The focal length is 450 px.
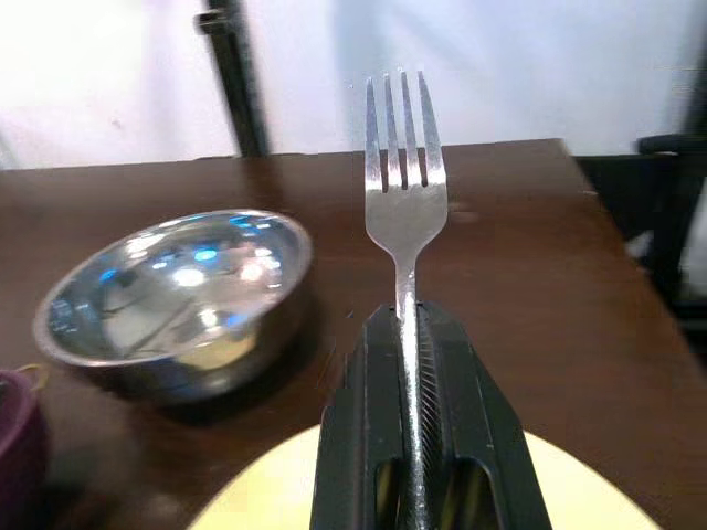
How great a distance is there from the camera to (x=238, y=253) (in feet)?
1.088

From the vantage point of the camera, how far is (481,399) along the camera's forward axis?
7.3 cm

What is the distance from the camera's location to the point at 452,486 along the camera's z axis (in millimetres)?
67

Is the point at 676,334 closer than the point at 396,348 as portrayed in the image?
No

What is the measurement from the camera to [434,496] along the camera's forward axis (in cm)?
6.9

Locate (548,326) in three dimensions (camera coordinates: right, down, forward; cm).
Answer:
(13.0, 4.6, 29.8)

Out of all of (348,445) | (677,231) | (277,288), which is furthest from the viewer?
(677,231)

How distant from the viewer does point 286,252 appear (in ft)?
1.031

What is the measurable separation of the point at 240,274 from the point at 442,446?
0.279 metres

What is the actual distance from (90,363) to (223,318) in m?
0.093

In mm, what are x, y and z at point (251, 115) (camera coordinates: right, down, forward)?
(-210, -292, 913)

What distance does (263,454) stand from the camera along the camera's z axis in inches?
9.61

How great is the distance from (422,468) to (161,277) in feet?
0.952

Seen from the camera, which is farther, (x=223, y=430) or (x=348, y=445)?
(x=223, y=430)

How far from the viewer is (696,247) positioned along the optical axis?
88.7 cm

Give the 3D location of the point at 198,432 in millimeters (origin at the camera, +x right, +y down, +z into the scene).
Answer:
(-92, 102, 261)

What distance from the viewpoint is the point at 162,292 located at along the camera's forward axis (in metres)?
0.318

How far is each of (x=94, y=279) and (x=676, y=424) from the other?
352 mm

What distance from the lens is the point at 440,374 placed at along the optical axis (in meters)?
0.078

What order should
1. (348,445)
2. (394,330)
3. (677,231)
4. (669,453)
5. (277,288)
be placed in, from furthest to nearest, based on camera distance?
(677,231) > (277,288) > (669,453) > (394,330) > (348,445)

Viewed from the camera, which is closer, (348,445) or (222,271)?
(348,445)

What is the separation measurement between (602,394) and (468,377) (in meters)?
0.215

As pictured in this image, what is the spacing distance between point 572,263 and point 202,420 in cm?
29.4
